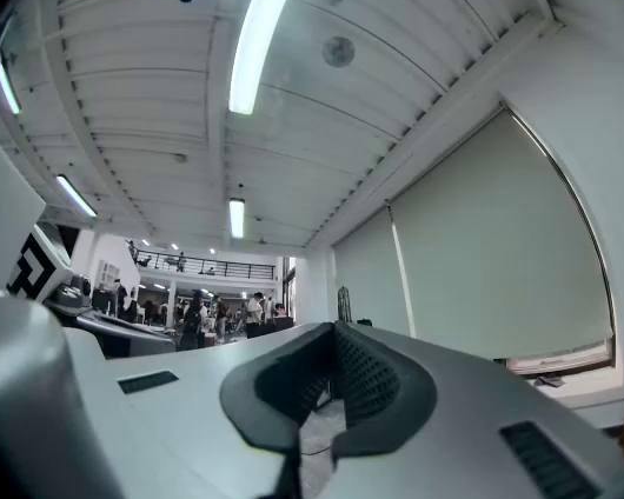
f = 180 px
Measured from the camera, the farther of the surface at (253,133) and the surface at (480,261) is the surface at (253,133).
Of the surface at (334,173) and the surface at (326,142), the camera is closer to the surface at (326,142).
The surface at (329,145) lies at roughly 1.94m from the camera.
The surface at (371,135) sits 1.78m from the camera.
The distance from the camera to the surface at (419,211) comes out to 1.88m.
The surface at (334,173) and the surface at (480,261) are 2.10m apart.
